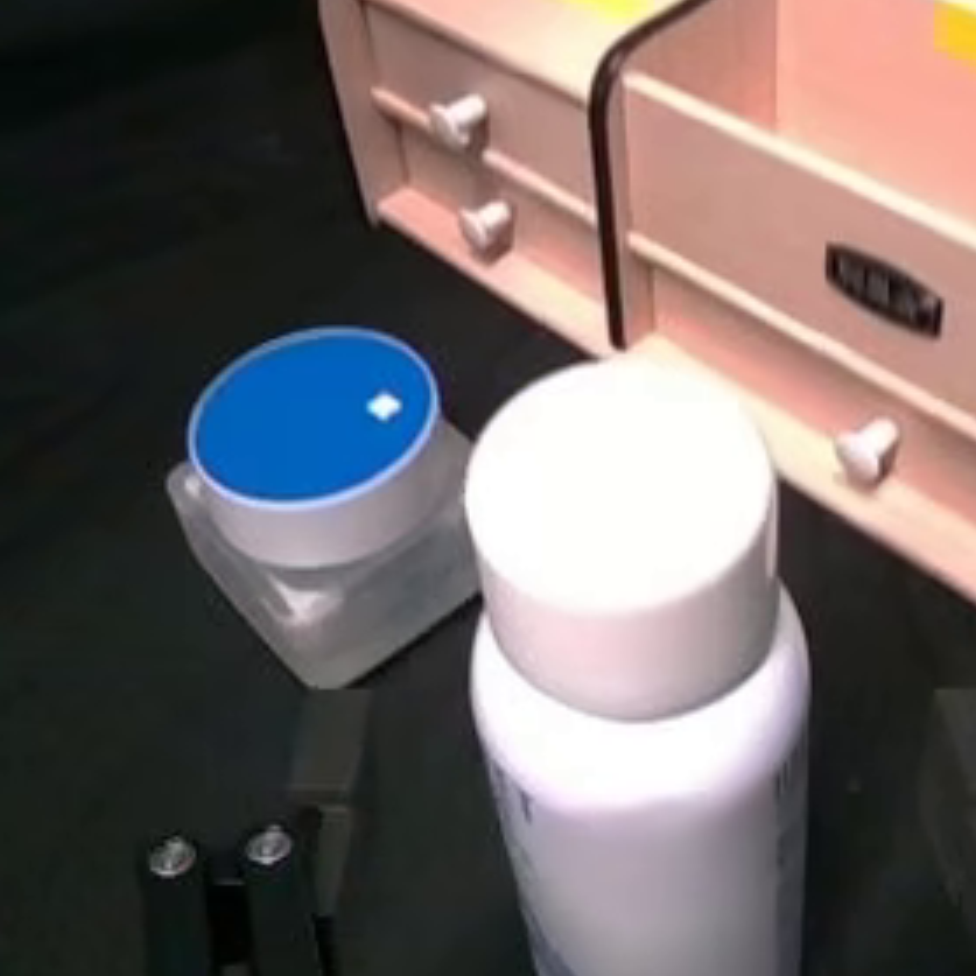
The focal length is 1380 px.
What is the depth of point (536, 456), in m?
0.159
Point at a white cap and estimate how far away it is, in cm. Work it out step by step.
Pixel: (617, 481)
Opposite edges: (593, 367), (666, 716)
Apparent span = √((666 − 593)² + (716 − 367)²) = 357 px
Physical span ≈ 4.1 cm
Depth = focal length × physical span / apparent span = 1380 × 4.1 / 357 = 15.8 cm
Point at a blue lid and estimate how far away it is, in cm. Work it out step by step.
Pixel: (323, 411)
Opposite edges: (194, 416), (439, 416)
Apparent span = 439 − 194 = 245 px
Physical span ≈ 5.4 cm
Depth = focal length × physical span / apparent span = 1380 × 5.4 / 245 = 30.4 cm
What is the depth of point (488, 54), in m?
0.359
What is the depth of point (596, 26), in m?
0.361
